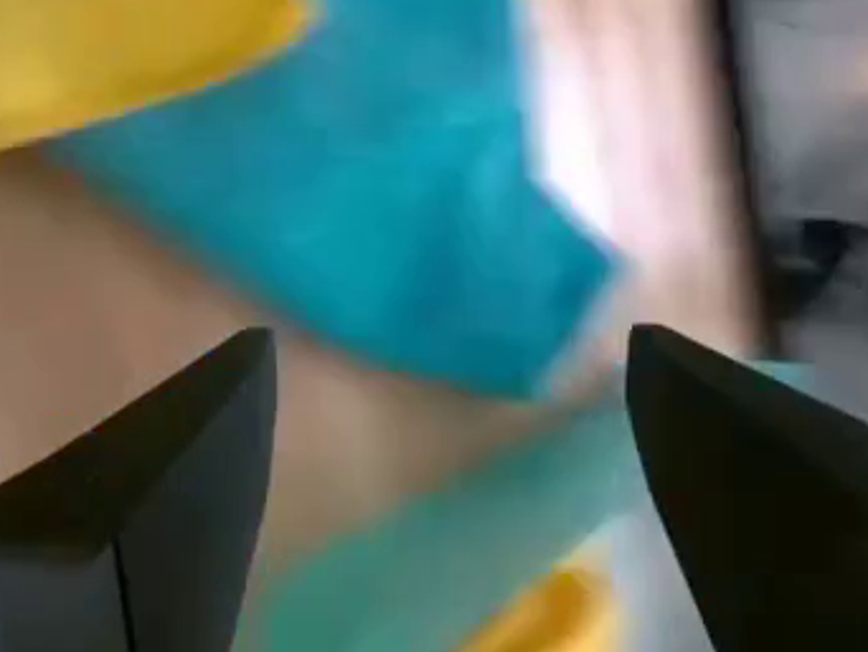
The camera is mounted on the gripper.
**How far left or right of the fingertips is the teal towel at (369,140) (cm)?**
1.4 cm left

